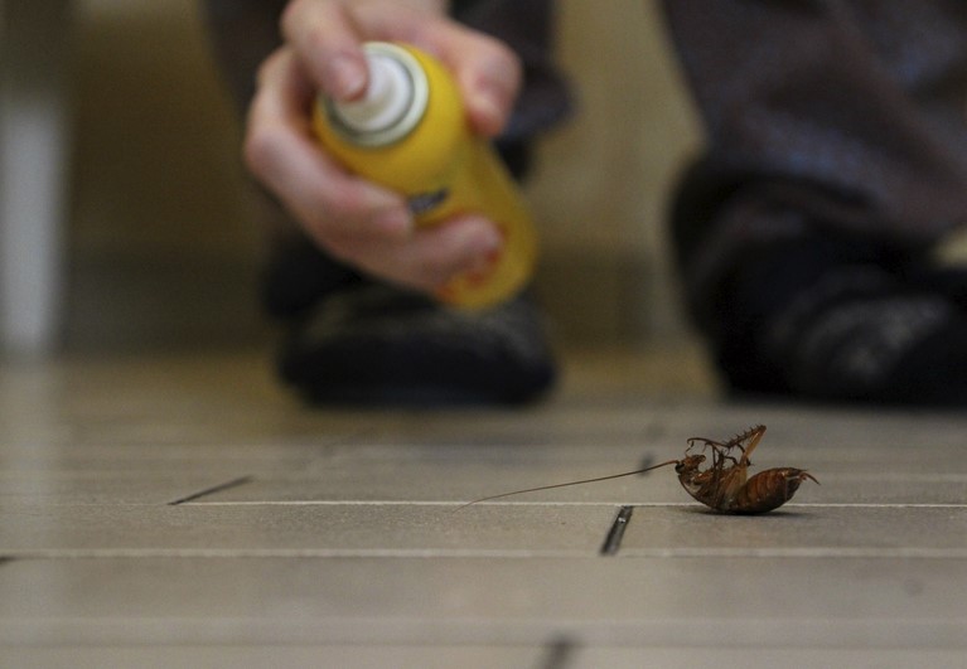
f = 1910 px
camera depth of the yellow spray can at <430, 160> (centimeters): 68.3
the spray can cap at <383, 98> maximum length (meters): 0.037
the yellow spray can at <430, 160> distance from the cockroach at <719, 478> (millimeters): 221
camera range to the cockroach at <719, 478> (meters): 0.503
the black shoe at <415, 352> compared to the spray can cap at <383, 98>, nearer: spray can cap
